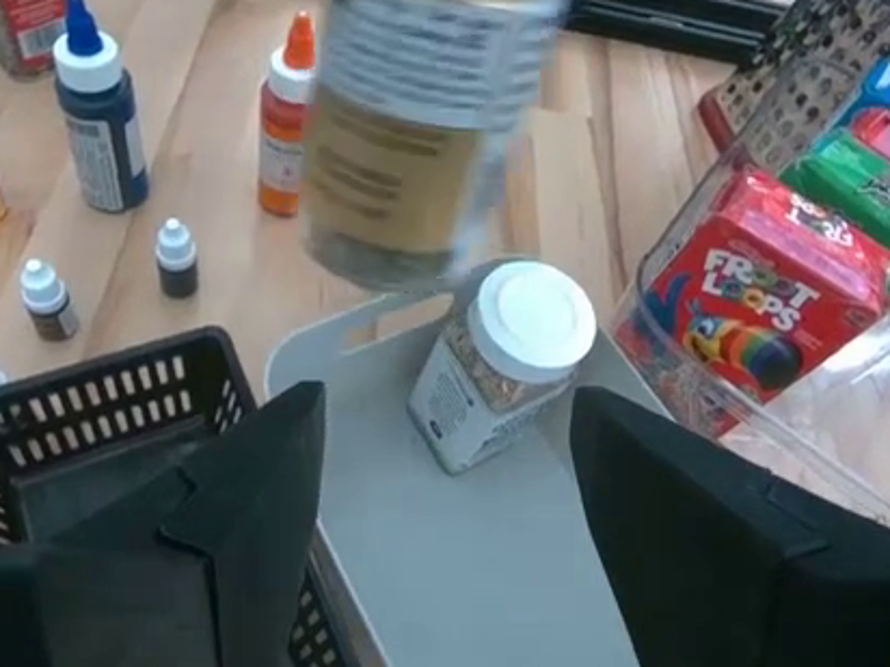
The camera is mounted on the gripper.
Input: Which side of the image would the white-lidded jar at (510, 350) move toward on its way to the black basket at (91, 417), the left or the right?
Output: Left
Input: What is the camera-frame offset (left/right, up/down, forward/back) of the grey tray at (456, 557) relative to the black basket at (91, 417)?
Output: 15.1 cm right; 6.5 cm down; 1.9 cm forward
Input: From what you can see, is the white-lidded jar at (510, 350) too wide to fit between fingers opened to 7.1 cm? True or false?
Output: False
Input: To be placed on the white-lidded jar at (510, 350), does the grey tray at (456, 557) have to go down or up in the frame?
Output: Up
